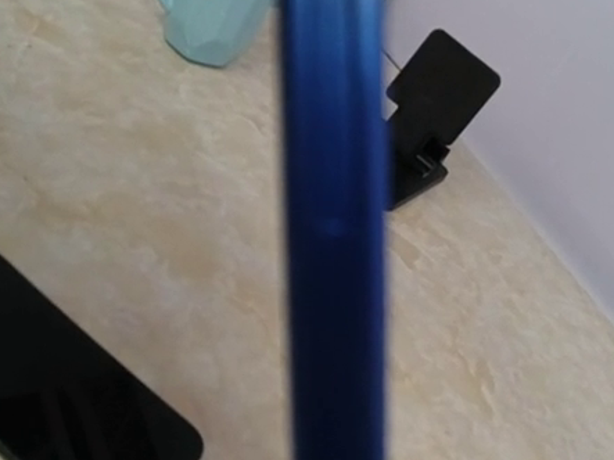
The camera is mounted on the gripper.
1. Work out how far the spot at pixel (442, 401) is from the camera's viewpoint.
The spot at pixel (442, 401) sits about 41.4 centimetres away.
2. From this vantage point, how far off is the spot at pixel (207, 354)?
Maybe 35.7 centimetres.
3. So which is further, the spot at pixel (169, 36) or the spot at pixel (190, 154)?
The spot at pixel (169, 36) is more distant.
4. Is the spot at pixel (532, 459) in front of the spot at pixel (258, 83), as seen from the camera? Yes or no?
Yes.
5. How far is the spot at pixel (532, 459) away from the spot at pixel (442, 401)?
Straight line: 7.0 centimetres.
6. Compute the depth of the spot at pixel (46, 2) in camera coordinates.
Looks like 52.4 centimetres.
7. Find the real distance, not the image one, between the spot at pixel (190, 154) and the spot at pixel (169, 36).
Best guess: 13.6 centimetres.
